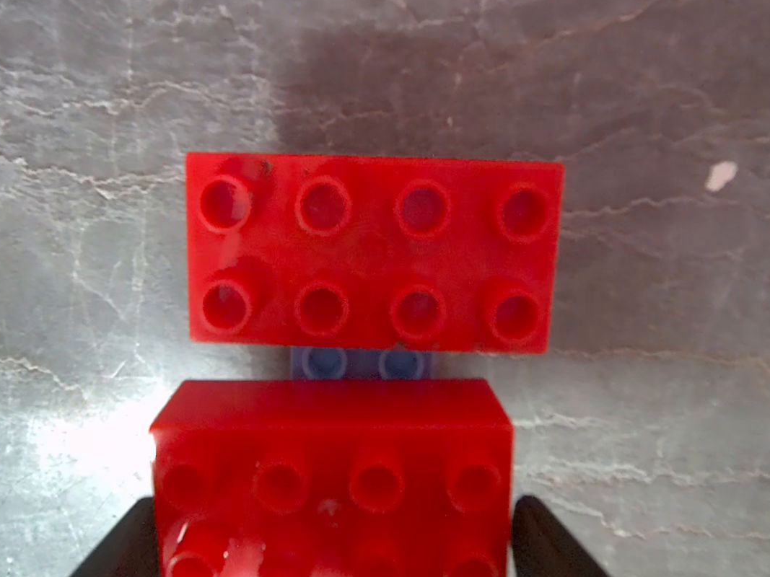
**In the wrist-mounted camera's frame, is an up or a down shift needed to point at the free red brick at (x=374, y=253)?**
up

**Which vertical way does the arm shift, in its camera's picture, to aim straight at the flanked red brick at (x=330, y=430)?**
up

**how much further does the gripper need to advance to be level with the free red brick at (x=374, y=253)
In cm, please. Round it.**
1 cm

